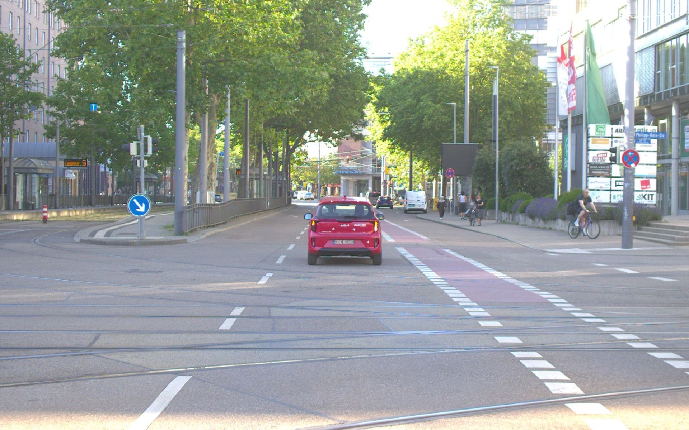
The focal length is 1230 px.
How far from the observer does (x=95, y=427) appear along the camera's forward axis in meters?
8.09

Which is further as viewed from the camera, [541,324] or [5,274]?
[5,274]

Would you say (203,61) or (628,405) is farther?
(203,61)

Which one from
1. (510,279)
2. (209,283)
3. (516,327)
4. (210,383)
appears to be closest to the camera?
(210,383)

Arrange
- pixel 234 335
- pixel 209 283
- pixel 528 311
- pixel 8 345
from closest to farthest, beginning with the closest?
pixel 8 345
pixel 234 335
pixel 528 311
pixel 209 283

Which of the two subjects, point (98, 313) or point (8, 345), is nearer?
point (8, 345)

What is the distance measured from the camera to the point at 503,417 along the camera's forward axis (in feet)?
28.7

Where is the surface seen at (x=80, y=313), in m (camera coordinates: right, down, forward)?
(-3.30, 1.29, 15.53)

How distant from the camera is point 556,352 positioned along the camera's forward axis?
12.4 m

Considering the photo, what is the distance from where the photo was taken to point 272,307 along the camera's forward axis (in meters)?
16.8

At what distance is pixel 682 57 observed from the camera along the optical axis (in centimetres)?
6327

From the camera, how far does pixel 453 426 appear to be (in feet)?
27.4

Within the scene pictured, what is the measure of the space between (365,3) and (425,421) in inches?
2267

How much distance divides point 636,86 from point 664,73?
6.14m

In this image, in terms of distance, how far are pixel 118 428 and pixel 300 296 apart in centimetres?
1055

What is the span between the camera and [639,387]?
1026 centimetres

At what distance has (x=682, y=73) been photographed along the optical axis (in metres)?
63.3

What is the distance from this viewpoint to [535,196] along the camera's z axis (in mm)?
64928

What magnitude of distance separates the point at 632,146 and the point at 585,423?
3046 centimetres

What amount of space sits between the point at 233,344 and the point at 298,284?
27.4 ft

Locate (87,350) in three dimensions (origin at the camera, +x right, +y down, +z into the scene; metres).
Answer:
(-2.49, 1.37, 12.05)

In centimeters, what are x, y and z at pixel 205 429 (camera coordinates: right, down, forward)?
(-91, 144, 813)

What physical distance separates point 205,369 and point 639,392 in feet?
12.3
